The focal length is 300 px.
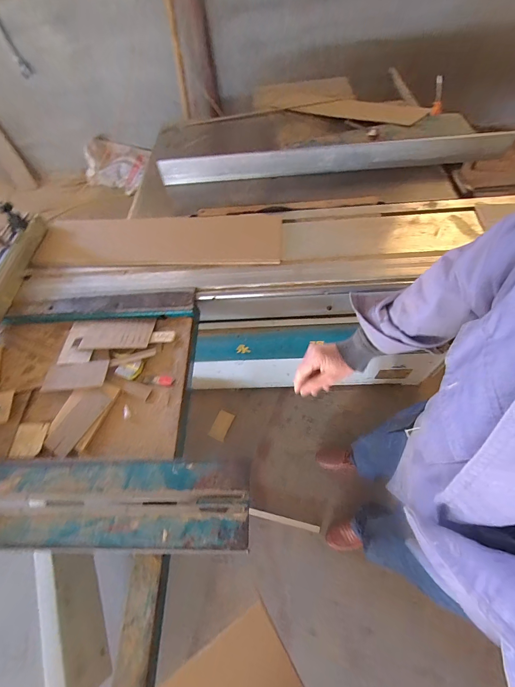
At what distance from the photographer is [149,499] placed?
0.545 metres

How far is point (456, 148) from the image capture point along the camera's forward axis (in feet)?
3.066

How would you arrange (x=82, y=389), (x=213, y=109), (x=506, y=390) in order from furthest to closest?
(x=213, y=109) → (x=82, y=389) → (x=506, y=390)

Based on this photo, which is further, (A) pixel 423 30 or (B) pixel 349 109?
(A) pixel 423 30

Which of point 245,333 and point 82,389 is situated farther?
point 245,333

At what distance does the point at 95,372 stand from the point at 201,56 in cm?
220.6

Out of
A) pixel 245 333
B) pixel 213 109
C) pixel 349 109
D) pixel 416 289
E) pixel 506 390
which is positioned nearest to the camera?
pixel 506 390

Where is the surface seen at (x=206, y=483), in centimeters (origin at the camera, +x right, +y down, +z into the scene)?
(-9.6, 26.4, 55.9)

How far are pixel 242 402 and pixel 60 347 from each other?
2.912ft

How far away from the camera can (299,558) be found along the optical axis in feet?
3.804

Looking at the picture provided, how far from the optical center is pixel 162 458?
61.3 cm

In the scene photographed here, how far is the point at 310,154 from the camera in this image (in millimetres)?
929

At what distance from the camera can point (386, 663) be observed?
94.5 centimetres

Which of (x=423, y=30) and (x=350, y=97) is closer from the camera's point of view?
(x=350, y=97)

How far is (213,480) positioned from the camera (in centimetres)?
56.2

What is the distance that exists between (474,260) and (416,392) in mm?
1226

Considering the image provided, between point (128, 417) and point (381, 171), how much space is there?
107.2cm

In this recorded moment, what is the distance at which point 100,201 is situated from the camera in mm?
1979

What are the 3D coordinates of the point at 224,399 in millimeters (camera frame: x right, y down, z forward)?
(-166, 279, 1472)

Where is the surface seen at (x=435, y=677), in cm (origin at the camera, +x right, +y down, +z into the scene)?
(54.4, 101.7, 90.0)

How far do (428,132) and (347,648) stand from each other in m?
1.692

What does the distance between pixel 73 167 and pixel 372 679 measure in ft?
9.807

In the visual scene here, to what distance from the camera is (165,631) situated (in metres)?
0.876
